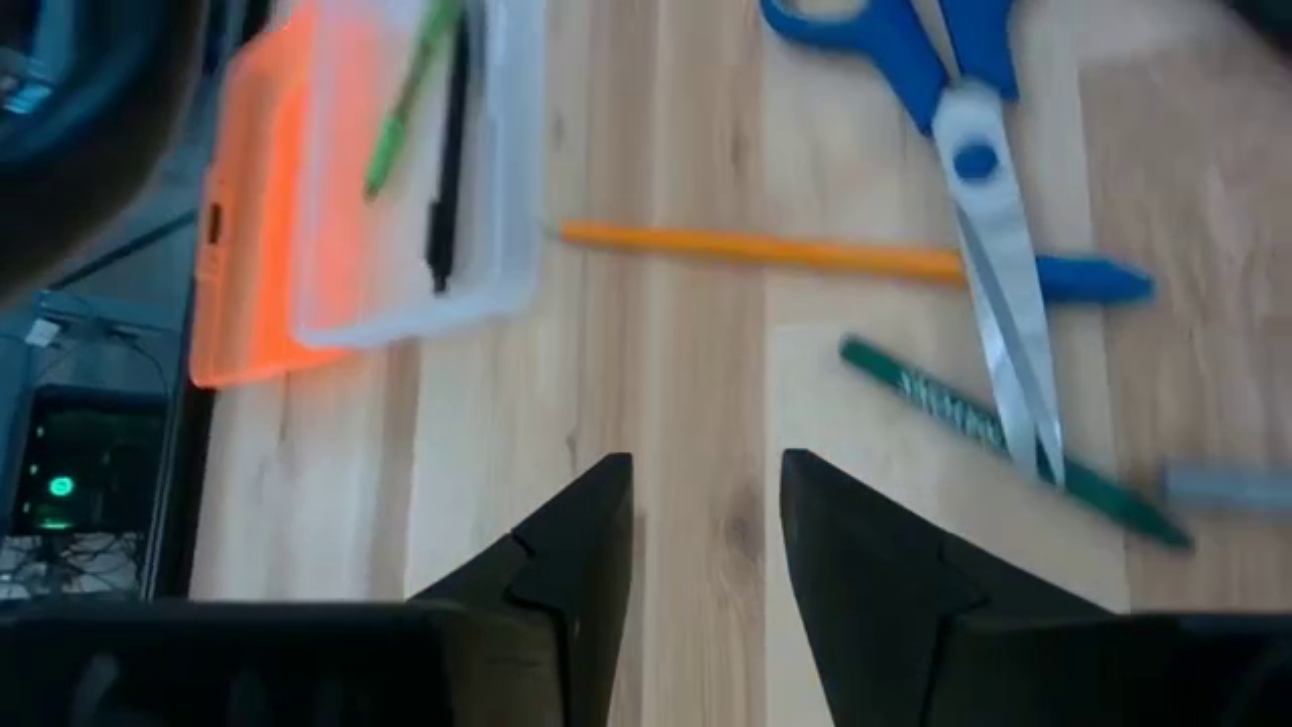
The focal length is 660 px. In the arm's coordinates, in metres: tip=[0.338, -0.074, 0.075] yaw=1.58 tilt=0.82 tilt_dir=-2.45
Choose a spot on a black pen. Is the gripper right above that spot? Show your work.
Black pen: at (441, 229)
Spot straight below the gripper: (864, 505)
Error right in the picture ≈ -0.176 m
Error up in the picture ≈ 0.128 m
Picture right, in the arm's axes = (cos(yaw), sin(yaw)) = (cos(1.58), sin(1.58)) = (-0.009, 1.000)
Picture up, in the arm's axes = (-sin(yaw), cos(yaw)) = (-1.000, -0.009)
Move = error right × picture right + error up × picture up = -0.176 × (-0.009, 1.000) + 0.128 × (-1.000, -0.009) = (-0.126, -0.177) m
Goal = tip + move = (0.338, -0.074) + (-0.126, -0.177) = (0.212, -0.251) m
Length of the move = √((-0.126)² + (-0.177)²) = 0.217 m
Lined up (within 0.02 m)? 0.217 ≥ 0.02, so no
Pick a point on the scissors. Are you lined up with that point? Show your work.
Scissors: at (953, 108)
Spot straight below the gripper: (864, 505)
Error right in the picture ≈ 0.037 m
Error up in the picture ≈ 0.101 m
Picture right, in the arm's axes = (cos(yaw), sin(yaw)) = (cos(1.58), sin(1.58)) = (-0.009, 1.000)
Picture up, in the arm's axes = (-sin(yaw), cos(yaw)) = (-1.000, -0.009)
Move = error right × picture right + error up × picture up = 0.037 × (-0.009, 1.000) + 0.101 × (-1.000, -0.009) = (-0.101, 0.036) m
Goal = tip + move = (0.338, -0.074) + (-0.101, 0.036) = (0.237, -0.038) m
Length of the move = √((-0.101)² + 0.036²) = 0.107 m
Lined up (within 0.02 m)? 0.107 ≥ 0.02, so no
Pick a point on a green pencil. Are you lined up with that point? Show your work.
Green pencil: at (1119, 503)
Spot straight below the gripper: (864, 505)
Error right in the picture ≈ 0.058 m
Error up in the picture ≈ -0.002 m
Picture right, in the arm's axes = (cos(yaw), sin(yaw)) = (cos(1.58), sin(1.58)) = (-0.009, 1.000)
Picture up, in the arm's axes = (-sin(yaw), cos(yaw)) = (-1.000, -0.009)
Move = error right × picture right + error up × picture up = 0.058 × (-0.009, 1.000) + (-0.002) × (-1.000, -0.009) = (0.001, 0.058) m
Goal = tip + move = (0.338, -0.074) + (0.001, 0.058) = (0.339, -0.016) m
Length of the move = √(0.001² + 0.058²) = 0.058 m
Lined up (within 0.02 m)? 0.058 ≥ 0.02, so no
